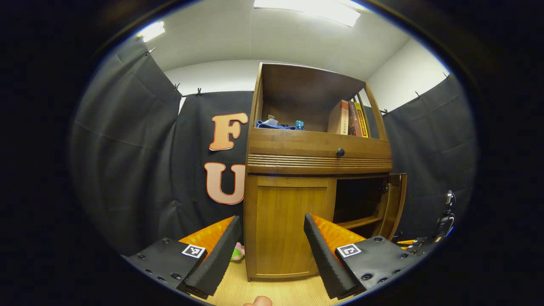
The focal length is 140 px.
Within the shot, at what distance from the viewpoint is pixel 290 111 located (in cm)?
85.0

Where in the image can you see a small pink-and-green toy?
(238, 252)

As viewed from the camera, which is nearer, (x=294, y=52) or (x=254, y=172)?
(x=254, y=172)

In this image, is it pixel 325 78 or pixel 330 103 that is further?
pixel 330 103

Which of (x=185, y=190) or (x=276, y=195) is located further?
(x=185, y=190)

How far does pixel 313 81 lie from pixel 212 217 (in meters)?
1.212

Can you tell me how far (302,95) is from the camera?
782 mm

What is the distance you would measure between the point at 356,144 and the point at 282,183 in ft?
0.975

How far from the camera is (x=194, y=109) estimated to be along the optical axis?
3.207ft

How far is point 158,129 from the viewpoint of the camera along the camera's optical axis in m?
0.678

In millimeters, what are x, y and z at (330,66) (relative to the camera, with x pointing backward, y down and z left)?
(-1850, -1855, -1095)

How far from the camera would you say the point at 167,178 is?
0.711 metres

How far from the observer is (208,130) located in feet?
3.038

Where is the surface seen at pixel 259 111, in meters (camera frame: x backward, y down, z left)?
(-0.602, -0.226, 0.058)

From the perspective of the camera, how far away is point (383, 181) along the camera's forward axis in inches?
16.45

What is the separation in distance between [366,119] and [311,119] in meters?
0.370

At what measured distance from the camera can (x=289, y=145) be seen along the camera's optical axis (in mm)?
392

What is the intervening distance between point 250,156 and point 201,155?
668mm
